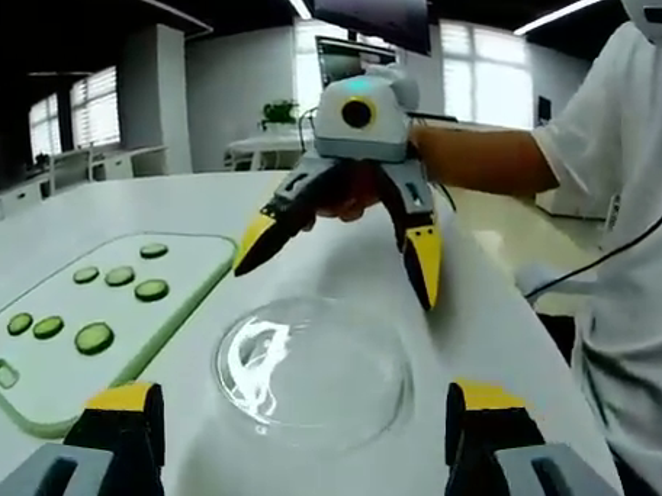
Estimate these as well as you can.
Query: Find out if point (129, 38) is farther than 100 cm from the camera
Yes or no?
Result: Yes.
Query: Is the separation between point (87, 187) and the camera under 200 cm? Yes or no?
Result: Yes.
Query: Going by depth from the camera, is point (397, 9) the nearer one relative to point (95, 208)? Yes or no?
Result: No.
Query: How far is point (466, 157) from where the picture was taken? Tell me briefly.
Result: Around 31.9 cm.
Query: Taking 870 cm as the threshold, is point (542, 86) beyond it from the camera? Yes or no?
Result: No.
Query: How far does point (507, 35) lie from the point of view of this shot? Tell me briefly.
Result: It's about 352.4 cm away.
